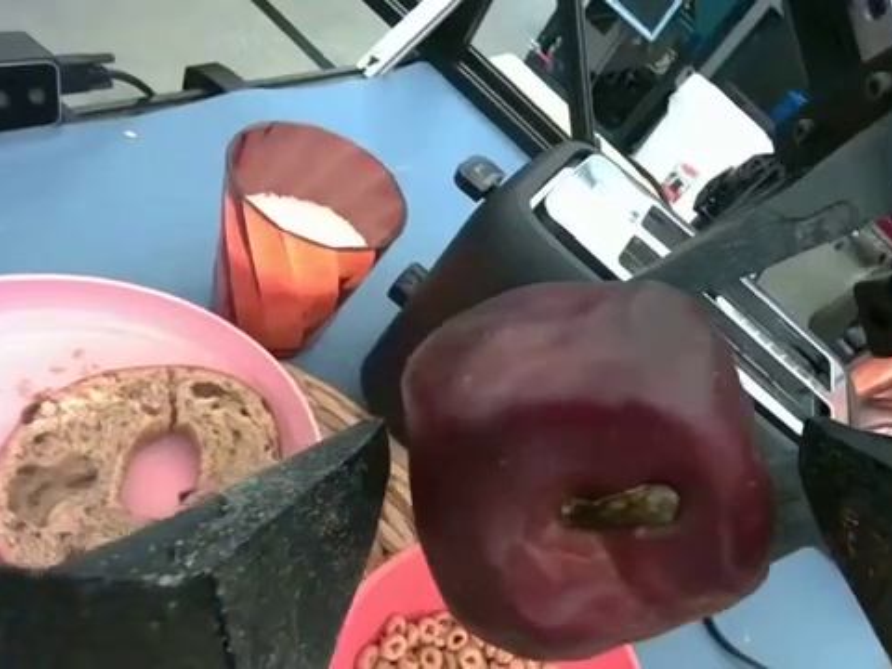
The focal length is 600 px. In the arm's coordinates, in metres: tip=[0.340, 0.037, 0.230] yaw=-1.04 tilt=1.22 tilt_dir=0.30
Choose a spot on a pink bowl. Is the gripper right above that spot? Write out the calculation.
Pink bowl: pixel (411, 621)
Where the gripper would land: (593, 440)
Error right in the picture ~ 0.047 m (measured in the arm's xy plane; from this camera angle, the point appears left of the landing spot)
Error up in the picture ~ 0.041 m (measured in the arm's xy plane; from this camera angle, the point appears below the landing spot)
Picture right, in the arm's axes = (cos(yaw), sin(yaw)) = (cos(-1.04), sin(-1.04)) = (0.506, -0.862)
Picture up, in the arm's axes = (-sin(yaw), cos(yaw)) = (0.862, 0.506)
Move = error right * picture right + error up * picture up = 0.047 * (0.506, -0.862) + 0.041 * (0.862, 0.506) = (0.059, -0.020) m
New position = tip + move = (0.340, 0.037) + (0.059, -0.020) = (0.399, 0.017) m
Distance to move = sqrt(0.059**2 + (-0.020)**2) = 0.062 m
Lined up (within 0.02 m)? 0.062 >= 0.02, so no
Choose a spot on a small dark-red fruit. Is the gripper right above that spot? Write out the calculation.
Small dark-red fruit: pixel (578, 467)
Where the gripper would land: (593, 440)
Error right in the picture ~ -0.014 m
Error up in the picture ~ -0.018 m
Picture right, in the arm's axes = (cos(yaw), sin(yaw)) = (cos(-1.04), sin(-1.04)) = (0.506, -0.862)
Picture up, in the arm's axes = (-sin(yaw), cos(yaw)) = (0.862, 0.506)
Move = error right * picture right + error up * picture up = -0.014 * (0.506, -0.862) + (-0.018) * (0.862, 0.506) = (-0.023, 0.003) m
New position = tip + move = (0.340, 0.037) + (-0.023, 0.003) = (0.317, 0.040) m
Distance to move = sqrt((-0.023)**2 + 0.003**2) = 0.023 m
Lined up (within 0.02 m)? 0.023 >= 0.02, so no
